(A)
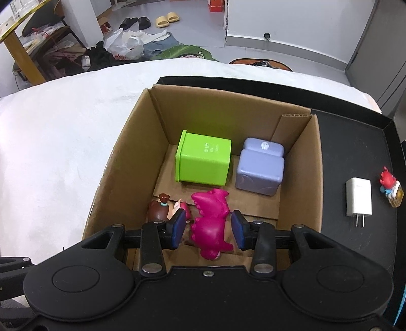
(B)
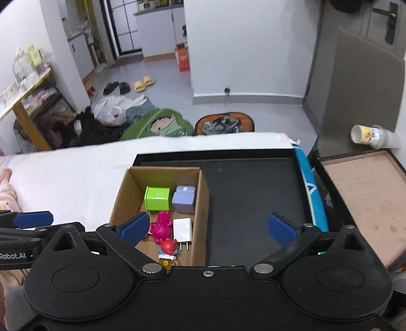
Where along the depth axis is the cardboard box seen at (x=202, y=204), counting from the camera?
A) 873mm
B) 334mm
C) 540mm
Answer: B) 334mm
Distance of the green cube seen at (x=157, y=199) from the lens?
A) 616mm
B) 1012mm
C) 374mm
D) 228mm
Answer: C) 374mm
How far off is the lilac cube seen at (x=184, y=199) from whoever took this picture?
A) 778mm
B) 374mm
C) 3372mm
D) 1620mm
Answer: B) 374mm
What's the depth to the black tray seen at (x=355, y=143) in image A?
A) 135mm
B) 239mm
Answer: B) 239mm
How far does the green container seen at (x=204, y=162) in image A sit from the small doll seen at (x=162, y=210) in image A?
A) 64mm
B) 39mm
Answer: A) 64mm
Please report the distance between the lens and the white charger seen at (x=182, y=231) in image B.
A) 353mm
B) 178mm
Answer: A) 353mm
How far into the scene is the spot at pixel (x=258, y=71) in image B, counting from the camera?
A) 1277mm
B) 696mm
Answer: A) 1277mm
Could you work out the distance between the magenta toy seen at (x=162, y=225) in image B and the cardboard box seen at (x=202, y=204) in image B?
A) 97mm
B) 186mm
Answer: A) 97mm
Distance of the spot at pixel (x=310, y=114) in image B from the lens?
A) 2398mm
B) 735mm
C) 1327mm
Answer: C) 1327mm
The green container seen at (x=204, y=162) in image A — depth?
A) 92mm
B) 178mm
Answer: B) 178mm
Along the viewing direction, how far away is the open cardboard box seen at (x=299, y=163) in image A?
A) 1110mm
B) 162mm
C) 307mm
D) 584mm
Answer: B) 162mm
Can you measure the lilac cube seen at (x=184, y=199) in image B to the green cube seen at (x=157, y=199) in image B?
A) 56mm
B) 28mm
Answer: A) 56mm
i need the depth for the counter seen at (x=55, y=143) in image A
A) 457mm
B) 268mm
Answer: B) 268mm
